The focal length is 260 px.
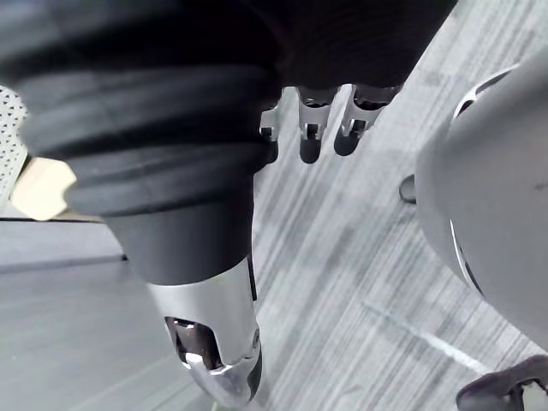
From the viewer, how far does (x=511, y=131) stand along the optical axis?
0.114 m

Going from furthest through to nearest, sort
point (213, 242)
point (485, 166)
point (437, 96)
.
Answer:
point (437, 96) > point (485, 166) > point (213, 242)

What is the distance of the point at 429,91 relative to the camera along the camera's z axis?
53.9cm

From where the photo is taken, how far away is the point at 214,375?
0.080m

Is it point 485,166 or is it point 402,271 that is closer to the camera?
point 485,166

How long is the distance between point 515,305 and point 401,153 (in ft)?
1.656

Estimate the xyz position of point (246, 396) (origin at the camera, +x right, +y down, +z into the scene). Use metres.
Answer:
(-0.007, 0.064, 0.092)

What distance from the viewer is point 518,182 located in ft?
0.367

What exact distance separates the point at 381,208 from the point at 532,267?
50.2 centimetres

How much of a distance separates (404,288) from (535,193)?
524 millimetres

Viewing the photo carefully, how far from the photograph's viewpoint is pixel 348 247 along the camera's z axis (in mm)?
631

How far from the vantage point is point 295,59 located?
0.060 metres

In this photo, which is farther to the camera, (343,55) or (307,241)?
(307,241)

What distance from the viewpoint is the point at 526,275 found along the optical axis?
119 millimetres

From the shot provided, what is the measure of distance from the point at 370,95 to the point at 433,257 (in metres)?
0.541

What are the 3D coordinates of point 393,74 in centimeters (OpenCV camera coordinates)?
(4.2, -4.7, 8.5)

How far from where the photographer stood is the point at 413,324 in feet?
1.810

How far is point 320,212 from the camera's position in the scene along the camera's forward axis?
67.2 centimetres

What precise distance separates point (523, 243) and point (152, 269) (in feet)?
0.507

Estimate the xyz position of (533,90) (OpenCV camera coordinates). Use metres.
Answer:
(0.110, -0.052, 0.103)

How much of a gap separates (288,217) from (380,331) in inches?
13.86

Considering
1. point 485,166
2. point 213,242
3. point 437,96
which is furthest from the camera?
point 437,96
